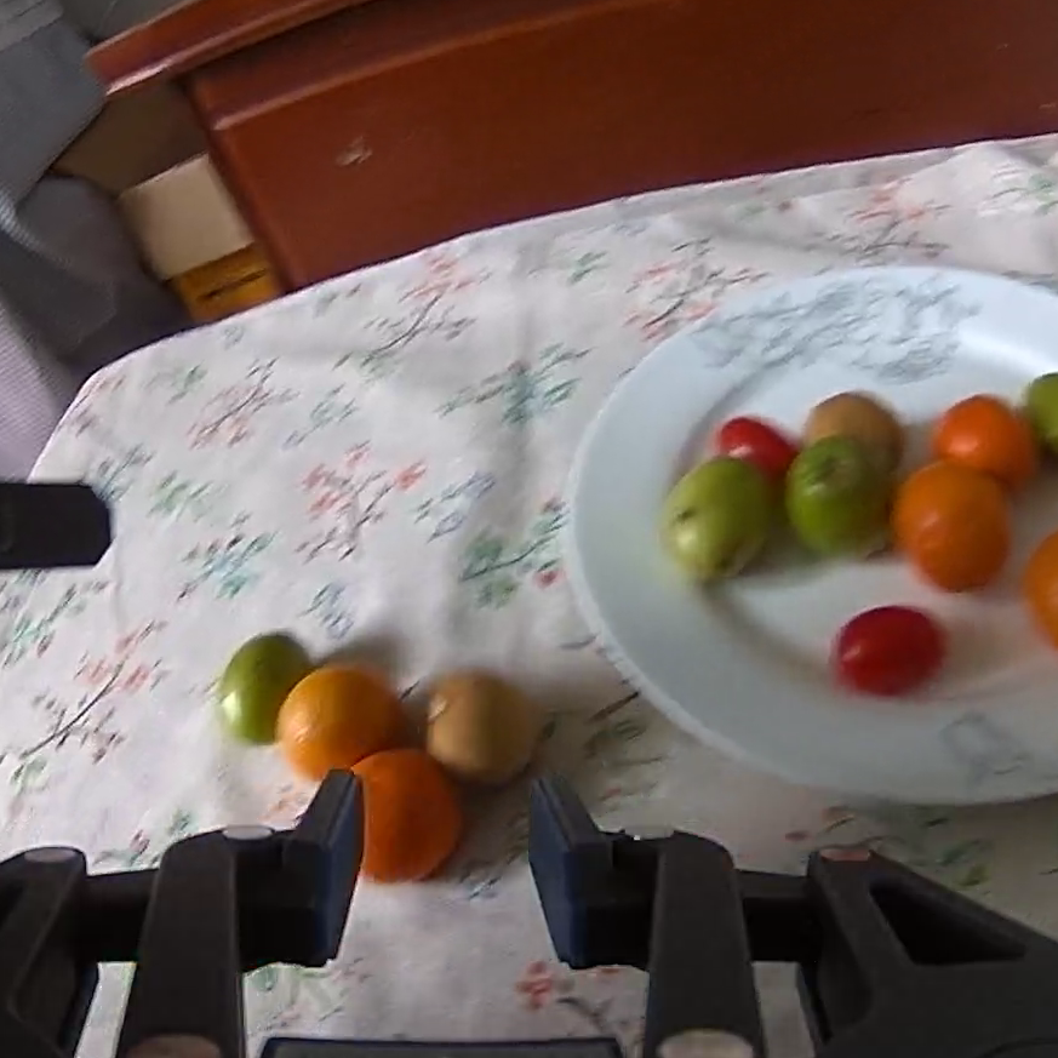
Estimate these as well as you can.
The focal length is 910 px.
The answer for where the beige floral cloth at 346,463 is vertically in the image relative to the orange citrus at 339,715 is up.
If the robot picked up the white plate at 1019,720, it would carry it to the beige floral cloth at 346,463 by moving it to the left in the frame.
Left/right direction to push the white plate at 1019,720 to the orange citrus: left.
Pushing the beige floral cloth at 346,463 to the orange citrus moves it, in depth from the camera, closer
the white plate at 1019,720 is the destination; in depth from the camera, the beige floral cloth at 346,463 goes closer
